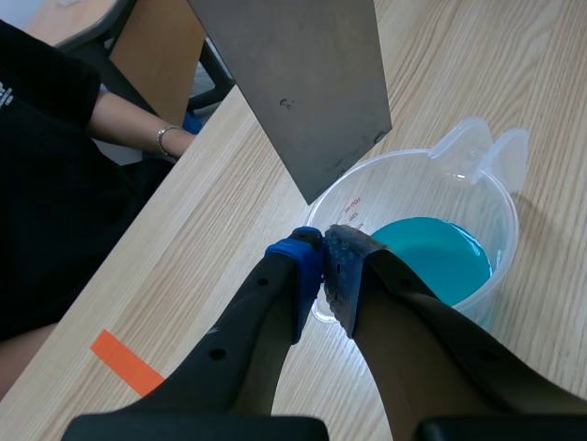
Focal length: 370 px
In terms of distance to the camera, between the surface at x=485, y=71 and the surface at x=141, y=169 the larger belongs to the surface at x=141, y=169.
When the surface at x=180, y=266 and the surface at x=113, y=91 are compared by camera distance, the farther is the surface at x=113, y=91.
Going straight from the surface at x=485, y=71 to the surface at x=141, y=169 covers 58 cm.
